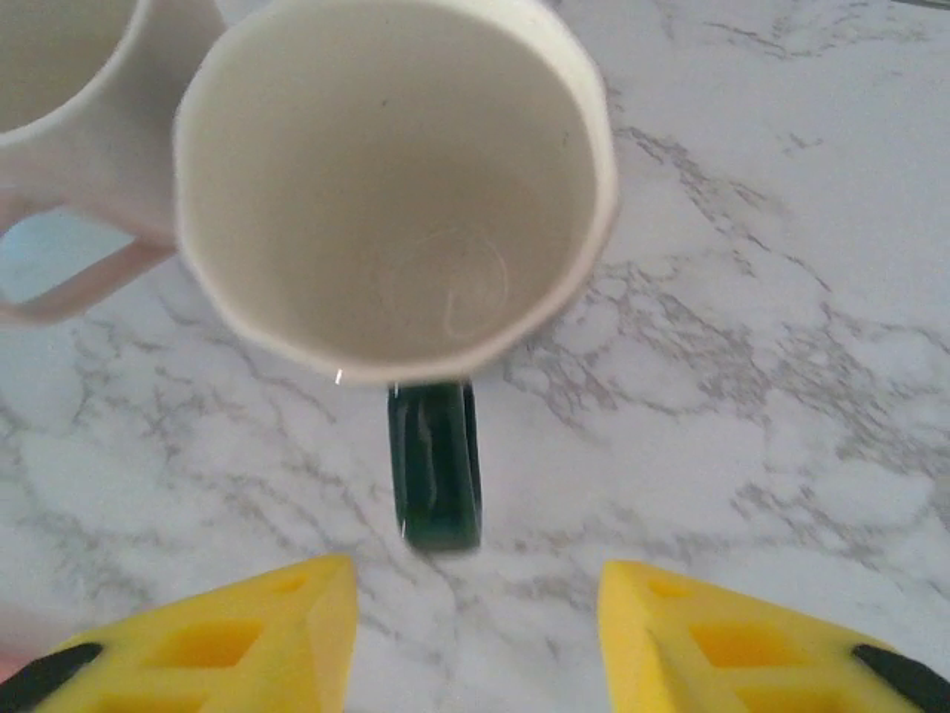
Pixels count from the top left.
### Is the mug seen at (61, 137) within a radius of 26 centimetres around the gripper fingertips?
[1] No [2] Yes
[2] Yes

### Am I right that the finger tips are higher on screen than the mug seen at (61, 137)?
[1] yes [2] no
[2] no

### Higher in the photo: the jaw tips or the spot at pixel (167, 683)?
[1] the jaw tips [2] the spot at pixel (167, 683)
[1] the jaw tips

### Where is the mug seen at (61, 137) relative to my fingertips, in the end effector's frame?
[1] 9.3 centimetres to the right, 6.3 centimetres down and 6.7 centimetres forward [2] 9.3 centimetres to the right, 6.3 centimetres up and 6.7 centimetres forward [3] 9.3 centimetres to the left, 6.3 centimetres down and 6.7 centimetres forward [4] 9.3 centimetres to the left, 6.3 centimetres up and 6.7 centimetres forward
[4] 9.3 centimetres to the left, 6.3 centimetres up and 6.7 centimetres forward

